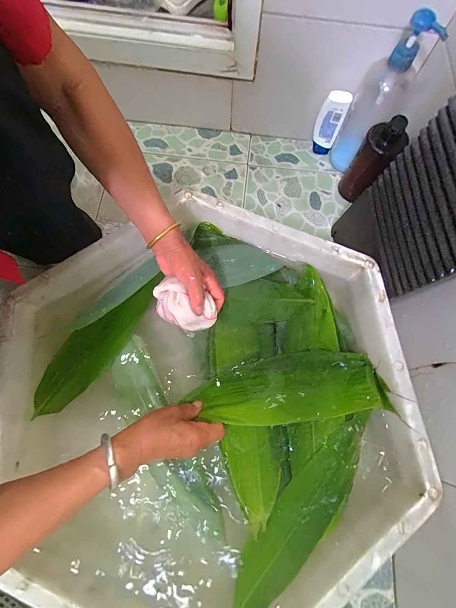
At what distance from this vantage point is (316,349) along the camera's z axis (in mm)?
432

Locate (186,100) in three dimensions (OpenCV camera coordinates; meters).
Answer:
(-0.089, -0.438, 0.593)

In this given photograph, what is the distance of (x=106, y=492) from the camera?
0.42 meters

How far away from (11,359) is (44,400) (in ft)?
0.24

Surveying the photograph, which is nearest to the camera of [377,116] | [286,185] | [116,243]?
[116,243]

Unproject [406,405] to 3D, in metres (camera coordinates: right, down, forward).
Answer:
(0.235, 0.134, 0.362)

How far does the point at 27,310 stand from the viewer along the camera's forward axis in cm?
41.2

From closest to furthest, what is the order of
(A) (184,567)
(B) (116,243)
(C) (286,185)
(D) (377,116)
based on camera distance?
(A) (184,567) → (B) (116,243) → (D) (377,116) → (C) (286,185)

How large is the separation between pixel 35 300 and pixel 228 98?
0.54 meters

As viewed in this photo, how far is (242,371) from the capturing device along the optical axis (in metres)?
0.42

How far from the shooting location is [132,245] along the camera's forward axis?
444 mm

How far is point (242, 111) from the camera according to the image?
1.979 feet

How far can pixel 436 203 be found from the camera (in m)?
0.33

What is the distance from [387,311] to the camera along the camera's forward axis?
400mm

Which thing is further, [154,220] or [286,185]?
[286,185]

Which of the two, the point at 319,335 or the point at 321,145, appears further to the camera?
the point at 321,145

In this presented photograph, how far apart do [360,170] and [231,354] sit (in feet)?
1.46

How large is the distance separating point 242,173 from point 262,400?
0.48m

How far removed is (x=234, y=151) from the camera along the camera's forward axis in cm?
63.2

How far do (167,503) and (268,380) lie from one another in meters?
0.21

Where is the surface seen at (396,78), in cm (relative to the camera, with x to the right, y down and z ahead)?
(28.5, -38.1, 46.6)

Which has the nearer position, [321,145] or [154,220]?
[154,220]

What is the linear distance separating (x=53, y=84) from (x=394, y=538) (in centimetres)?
62.1
